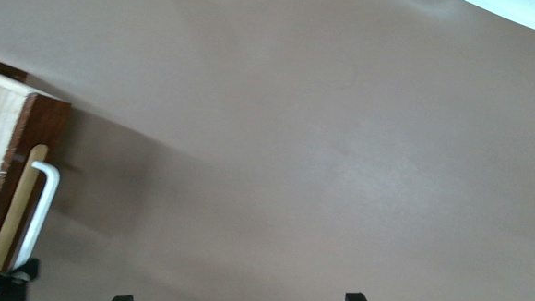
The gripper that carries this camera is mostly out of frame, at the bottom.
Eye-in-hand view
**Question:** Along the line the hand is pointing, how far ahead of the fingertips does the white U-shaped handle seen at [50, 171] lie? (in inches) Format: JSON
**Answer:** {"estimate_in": 10.7}

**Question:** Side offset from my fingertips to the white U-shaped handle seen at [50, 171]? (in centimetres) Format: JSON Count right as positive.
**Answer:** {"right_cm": -24.5}

